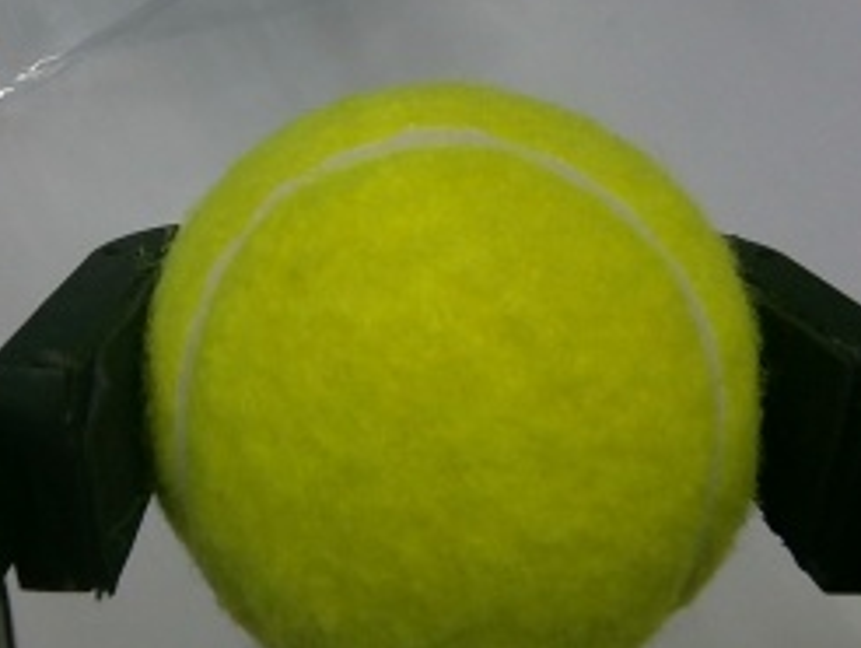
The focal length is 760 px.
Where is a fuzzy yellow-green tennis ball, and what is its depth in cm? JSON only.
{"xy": [456, 355], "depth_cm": 6.2}
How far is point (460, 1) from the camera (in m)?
0.286
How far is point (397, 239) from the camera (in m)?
0.065
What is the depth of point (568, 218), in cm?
6.6
